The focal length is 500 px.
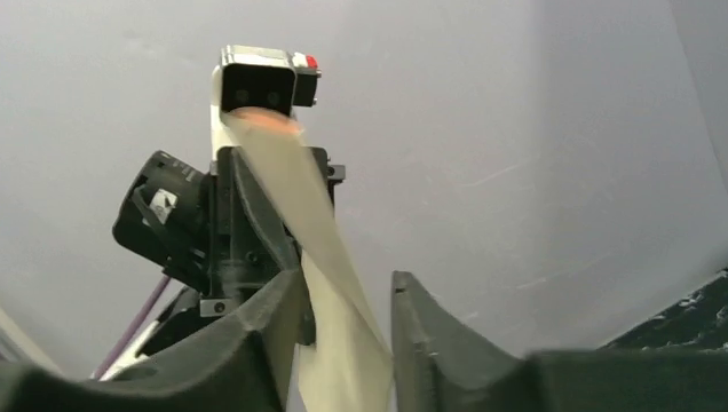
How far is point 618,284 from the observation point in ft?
2.64

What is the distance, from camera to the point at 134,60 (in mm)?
626

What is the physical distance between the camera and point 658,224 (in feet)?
2.58

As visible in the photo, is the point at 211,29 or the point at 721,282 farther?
the point at 721,282

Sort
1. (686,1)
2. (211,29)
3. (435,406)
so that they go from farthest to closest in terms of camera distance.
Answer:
1. (686,1)
2. (211,29)
3. (435,406)

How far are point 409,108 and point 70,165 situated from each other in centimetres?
45.3

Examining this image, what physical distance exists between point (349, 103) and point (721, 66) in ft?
1.69

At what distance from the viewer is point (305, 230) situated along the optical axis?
0.25m

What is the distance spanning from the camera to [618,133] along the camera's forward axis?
737mm

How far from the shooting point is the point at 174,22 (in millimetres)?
621

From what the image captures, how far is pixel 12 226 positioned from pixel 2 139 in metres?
0.12

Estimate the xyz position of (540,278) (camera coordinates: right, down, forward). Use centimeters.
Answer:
(28.1, 11.6, 78.1)

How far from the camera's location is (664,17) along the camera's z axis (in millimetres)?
703

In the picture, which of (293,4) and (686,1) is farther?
(686,1)

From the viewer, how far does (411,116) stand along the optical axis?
27.06 inches

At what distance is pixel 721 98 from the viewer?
70.5 centimetres

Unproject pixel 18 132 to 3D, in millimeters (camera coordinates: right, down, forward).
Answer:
(-437, -93, 629)

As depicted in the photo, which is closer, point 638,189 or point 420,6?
point 420,6

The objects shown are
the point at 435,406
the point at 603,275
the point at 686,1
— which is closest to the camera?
the point at 435,406

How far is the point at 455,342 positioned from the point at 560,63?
2.296ft

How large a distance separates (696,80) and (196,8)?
71.2 centimetres

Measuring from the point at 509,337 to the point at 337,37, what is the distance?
0.53 meters

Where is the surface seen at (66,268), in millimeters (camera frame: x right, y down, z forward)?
(-409, 86, 679)
